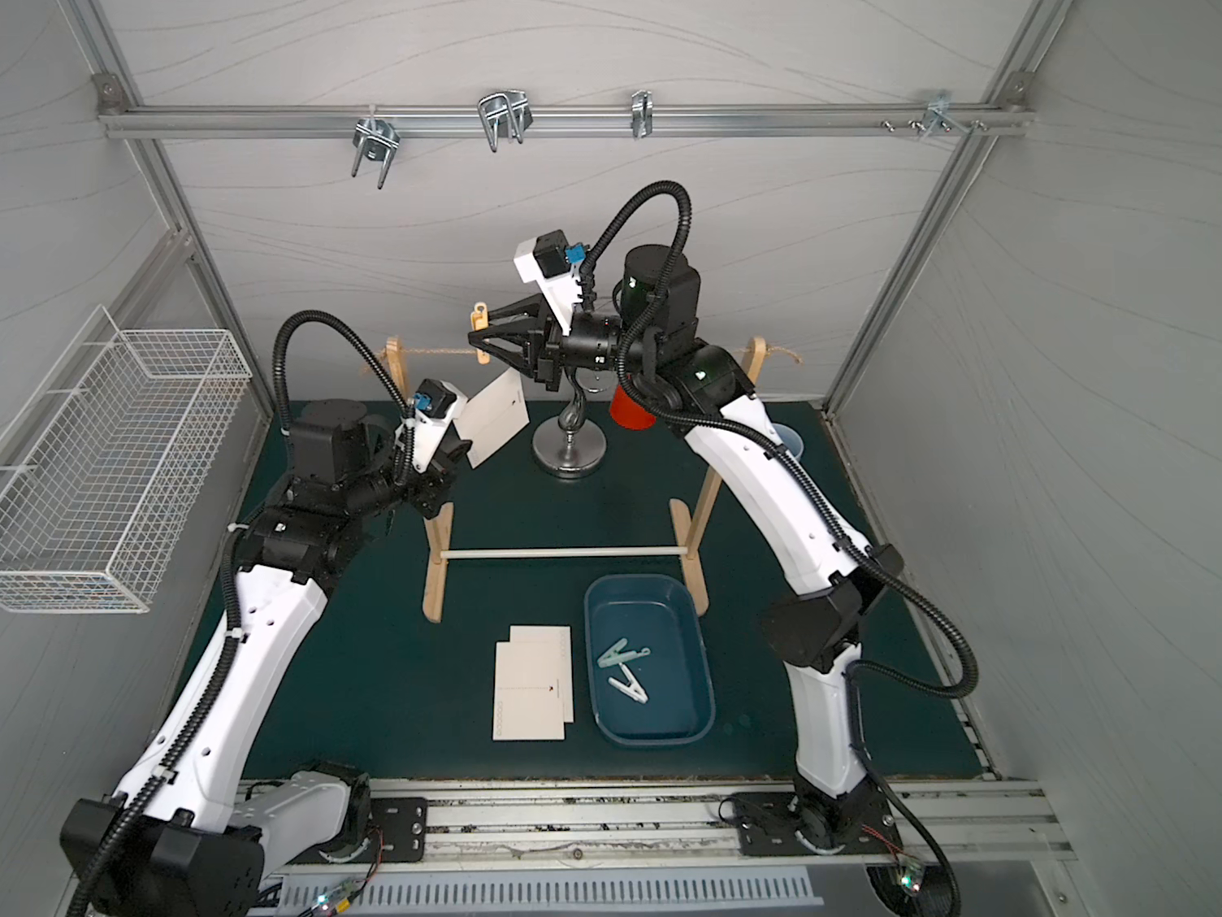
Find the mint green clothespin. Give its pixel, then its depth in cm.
(611, 658), 87.9 cm
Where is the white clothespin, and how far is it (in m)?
(633, 688), 0.856 m
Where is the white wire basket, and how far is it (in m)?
(97, 505), 0.690 m
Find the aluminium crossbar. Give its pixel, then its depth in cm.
(943, 118), 78.6 cm
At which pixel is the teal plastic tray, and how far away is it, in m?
(656, 613), 0.941 m
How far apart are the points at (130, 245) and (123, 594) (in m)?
0.542
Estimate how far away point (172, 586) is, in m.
0.632
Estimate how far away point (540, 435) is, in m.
1.165
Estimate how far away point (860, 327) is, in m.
1.139
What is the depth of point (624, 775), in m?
0.798
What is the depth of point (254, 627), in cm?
45.1
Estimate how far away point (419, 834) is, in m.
0.742
